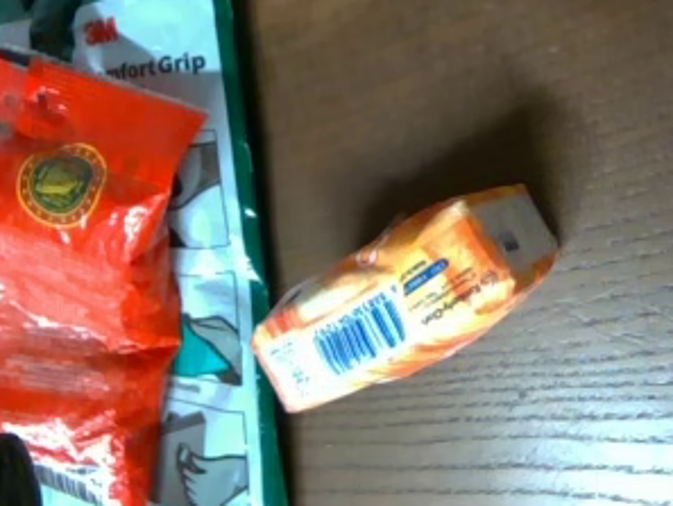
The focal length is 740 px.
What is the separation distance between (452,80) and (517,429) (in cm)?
10.7

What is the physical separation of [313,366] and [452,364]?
0.06 meters

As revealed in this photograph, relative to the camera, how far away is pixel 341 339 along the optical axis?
7.26 inches

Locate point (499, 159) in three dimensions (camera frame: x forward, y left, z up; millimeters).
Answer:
(210, -48, 27)

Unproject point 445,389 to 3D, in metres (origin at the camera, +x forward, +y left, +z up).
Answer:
(0.232, -0.035, -0.042)

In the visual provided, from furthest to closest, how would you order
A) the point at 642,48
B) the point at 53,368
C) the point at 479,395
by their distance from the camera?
the point at 53,368 → the point at 479,395 → the point at 642,48

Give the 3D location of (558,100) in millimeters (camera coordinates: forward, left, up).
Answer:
(199, -62, 42)

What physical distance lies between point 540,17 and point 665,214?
64mm

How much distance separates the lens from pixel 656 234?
0.19 meters

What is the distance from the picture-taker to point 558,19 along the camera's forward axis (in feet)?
0.64

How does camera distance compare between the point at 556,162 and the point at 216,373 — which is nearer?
the point at 556,162

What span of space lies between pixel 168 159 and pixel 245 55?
5.0 cm

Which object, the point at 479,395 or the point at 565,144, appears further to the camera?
the point at 479,395

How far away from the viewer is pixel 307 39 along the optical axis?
0.23 m

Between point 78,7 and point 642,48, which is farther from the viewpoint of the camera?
point 78,7

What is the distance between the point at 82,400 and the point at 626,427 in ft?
0.56

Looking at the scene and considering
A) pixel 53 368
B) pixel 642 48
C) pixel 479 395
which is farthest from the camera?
pixel 53 368

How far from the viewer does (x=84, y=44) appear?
10.12 inches

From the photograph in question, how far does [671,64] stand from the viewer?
7.21 inches

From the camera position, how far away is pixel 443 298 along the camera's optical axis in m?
0.17

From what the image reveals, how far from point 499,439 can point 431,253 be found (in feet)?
0.28

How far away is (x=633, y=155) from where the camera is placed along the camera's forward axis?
192 mm

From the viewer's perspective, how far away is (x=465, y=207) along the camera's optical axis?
0.542ft
